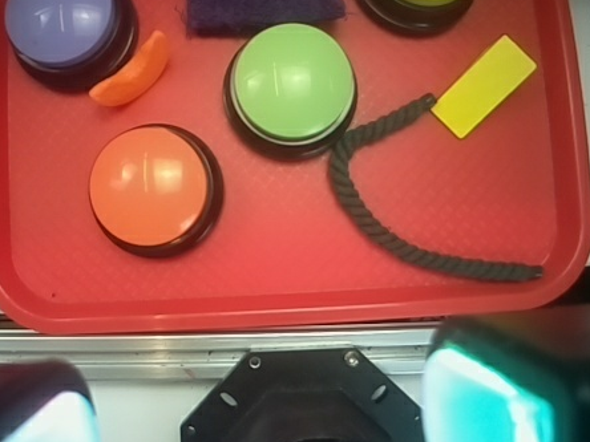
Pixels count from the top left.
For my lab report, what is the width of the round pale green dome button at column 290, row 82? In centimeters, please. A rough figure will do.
approx. 8 centimeters

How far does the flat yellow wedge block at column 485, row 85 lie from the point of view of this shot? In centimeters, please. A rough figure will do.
approx. 28 centimeters

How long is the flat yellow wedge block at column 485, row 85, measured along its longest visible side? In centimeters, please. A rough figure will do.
approx. 7 centimeters

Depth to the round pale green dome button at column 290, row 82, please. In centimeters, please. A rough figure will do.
approx. 26 centimeters

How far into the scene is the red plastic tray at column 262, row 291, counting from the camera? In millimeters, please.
approx. 299 millimeters

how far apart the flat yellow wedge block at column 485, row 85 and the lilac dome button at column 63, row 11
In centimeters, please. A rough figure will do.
approx. 27 centimeters

